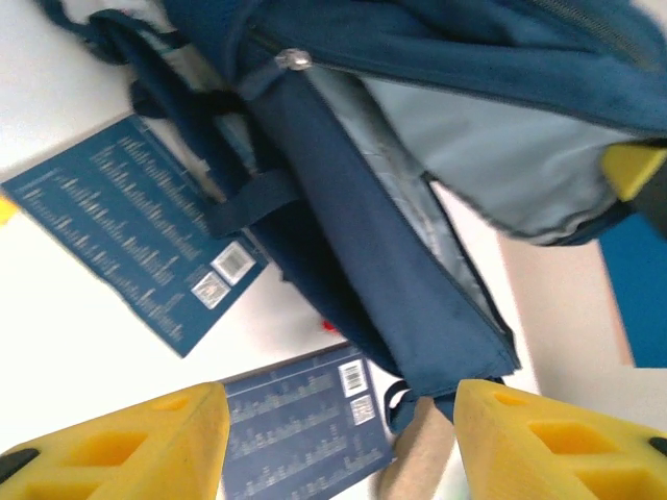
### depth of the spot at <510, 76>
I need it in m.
0.217 metres

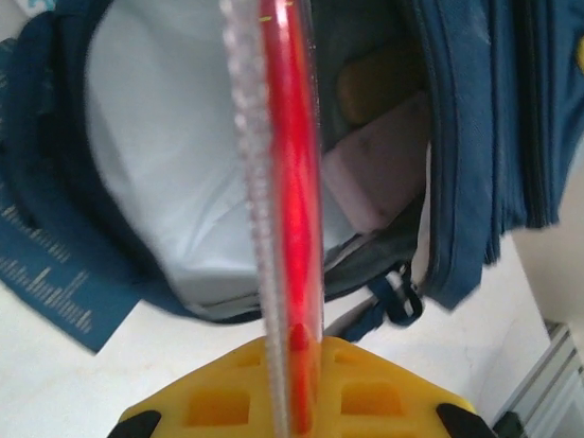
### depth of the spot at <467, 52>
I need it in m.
0.171 metres

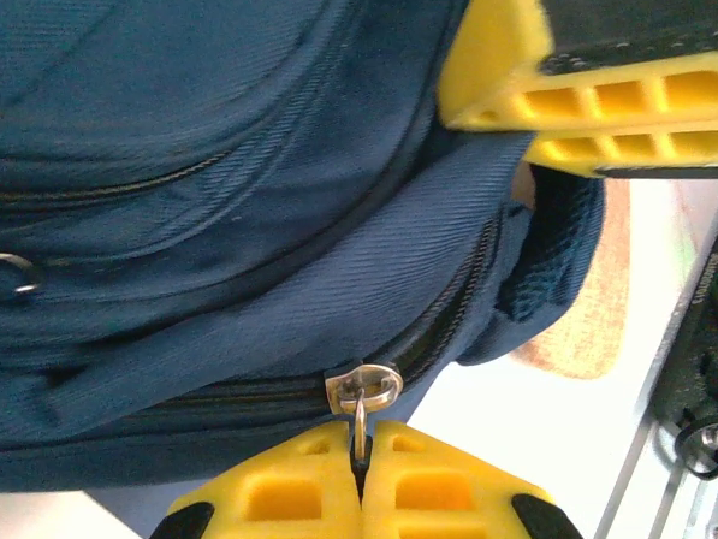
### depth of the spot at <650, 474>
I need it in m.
0.247 metres

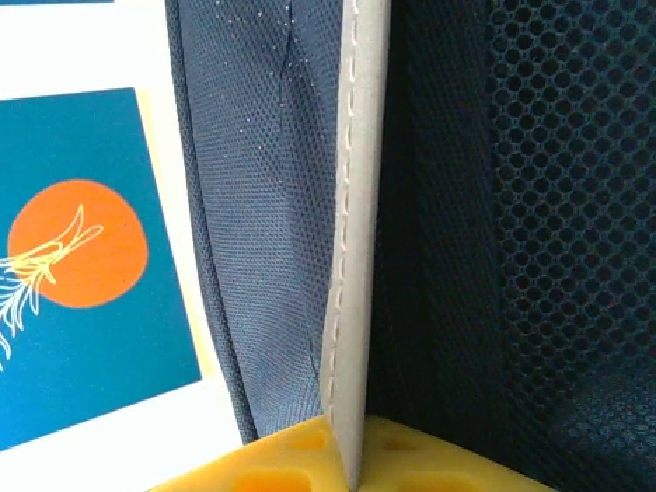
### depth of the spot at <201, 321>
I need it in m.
0.778 metres

